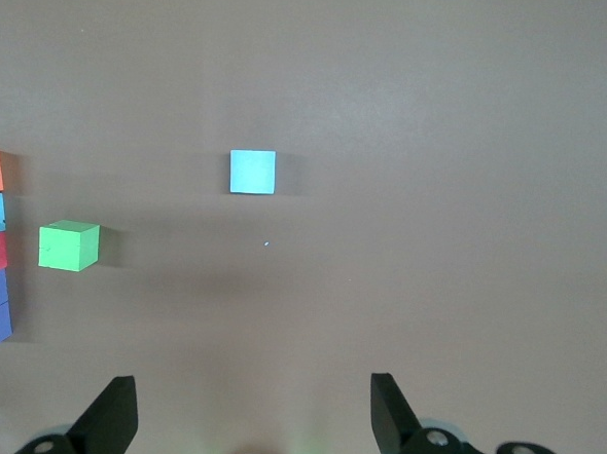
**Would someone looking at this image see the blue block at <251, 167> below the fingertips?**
No.

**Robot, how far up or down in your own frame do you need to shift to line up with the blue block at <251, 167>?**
Target offset 10.9 cm up.

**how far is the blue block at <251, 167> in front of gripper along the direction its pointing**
Approximately 40.2 cm.

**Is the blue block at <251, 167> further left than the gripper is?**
Yes

